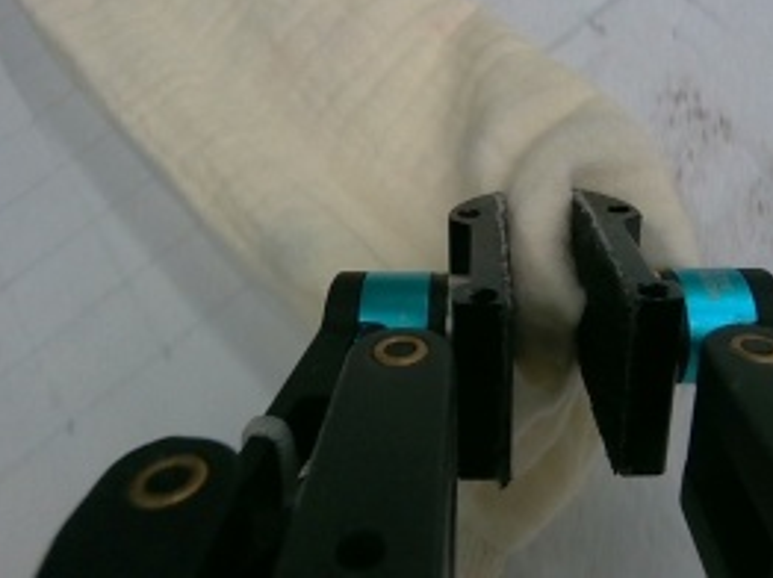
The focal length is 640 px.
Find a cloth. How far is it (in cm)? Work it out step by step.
Location: (334, 101)
Edge pixels: (209, 224), (482, 13)
Size in the image = sqrt((482 - 209)^2 + (224 - 13)^2) = 345 px
True size ≈ 7.4 cm
Depth = focal length * true size / size in the image = 640 * 7.4 / 345 = 13.7 cm
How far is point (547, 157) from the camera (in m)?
0.114
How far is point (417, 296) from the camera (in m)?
0.081
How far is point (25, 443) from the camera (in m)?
0.129
